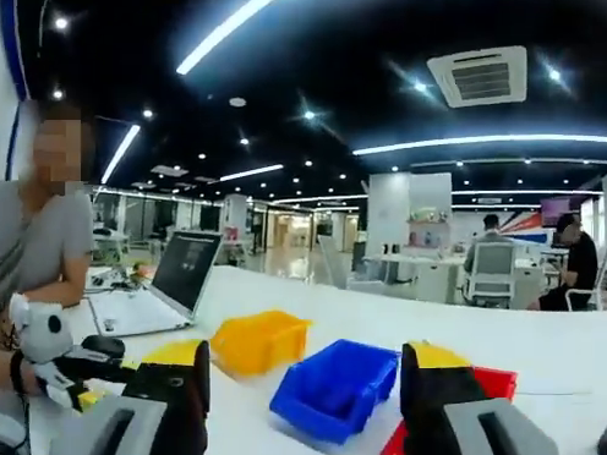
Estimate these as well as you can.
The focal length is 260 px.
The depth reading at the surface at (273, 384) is 0.4m.
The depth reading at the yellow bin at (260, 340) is 0.4m.
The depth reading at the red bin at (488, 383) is 0.2m.
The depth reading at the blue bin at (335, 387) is 0.4m.
